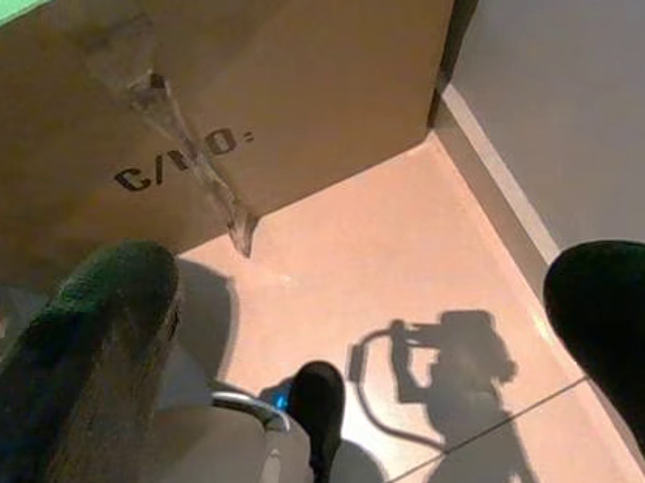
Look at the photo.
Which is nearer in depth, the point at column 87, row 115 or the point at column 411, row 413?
the point at column 87, row 115

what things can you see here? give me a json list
["cardboard box", "clear tape", "tiled floor", "wall", "skirting board", "dark gripper fingers", "shadow"]

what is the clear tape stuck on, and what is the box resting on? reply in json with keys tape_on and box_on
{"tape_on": "cardboard box", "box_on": "floor"}

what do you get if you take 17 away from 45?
28

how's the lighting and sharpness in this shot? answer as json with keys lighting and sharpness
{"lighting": "warm light casting clear shadows", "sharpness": "a bit soft and grainy"}

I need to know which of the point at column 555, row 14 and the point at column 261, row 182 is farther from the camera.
the point at column 261, row 182

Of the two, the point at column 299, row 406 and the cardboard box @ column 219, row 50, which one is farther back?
the point at column 299, row 406

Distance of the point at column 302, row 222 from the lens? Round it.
77cm

